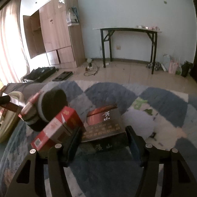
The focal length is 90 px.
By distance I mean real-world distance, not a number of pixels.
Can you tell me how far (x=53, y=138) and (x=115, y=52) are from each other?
2.185 metres

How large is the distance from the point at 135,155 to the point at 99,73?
1625 mm

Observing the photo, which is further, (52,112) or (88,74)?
(88,74)

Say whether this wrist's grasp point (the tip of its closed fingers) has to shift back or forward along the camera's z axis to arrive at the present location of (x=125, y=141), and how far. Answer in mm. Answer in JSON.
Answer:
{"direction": "back", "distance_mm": 32}

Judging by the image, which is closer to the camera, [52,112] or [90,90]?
[52,112]

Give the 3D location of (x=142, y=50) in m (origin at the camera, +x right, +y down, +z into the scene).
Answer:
(0.929, -1.048, 1.691)

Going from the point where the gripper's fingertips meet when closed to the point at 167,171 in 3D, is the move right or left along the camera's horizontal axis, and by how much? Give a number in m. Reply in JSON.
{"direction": "right", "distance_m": 0.050}

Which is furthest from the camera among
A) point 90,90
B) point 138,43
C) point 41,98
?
point 138,43

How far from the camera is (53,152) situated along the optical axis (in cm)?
6.6

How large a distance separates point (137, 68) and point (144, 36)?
727 millimetres

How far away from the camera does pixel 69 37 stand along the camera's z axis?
4.967ft

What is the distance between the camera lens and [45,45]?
1720 millimetres

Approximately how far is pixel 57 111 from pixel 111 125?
118 mm

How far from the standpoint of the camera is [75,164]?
0.430 ft

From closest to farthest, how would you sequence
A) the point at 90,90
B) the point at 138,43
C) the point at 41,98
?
the point at 41,98, the point at 90,90, the point at 138,43

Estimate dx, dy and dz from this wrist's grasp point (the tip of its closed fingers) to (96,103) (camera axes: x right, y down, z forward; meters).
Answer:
(-0.010, -0.033, 0.132)

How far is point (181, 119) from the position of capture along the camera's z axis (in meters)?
0.155

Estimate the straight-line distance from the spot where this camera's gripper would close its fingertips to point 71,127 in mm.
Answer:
45

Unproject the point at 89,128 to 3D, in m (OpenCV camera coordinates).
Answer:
(-0.011, 0.039, 0.119)

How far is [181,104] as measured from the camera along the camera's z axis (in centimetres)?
18.8

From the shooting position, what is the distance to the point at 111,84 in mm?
319

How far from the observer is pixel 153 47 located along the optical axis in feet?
4.985

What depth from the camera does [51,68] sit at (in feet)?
6.167

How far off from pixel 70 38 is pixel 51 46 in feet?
1.711

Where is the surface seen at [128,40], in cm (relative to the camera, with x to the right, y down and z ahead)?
(61.0, -122.9, 167.3)

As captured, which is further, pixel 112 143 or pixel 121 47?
pixel 121 47

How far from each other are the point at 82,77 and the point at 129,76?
2.544ft
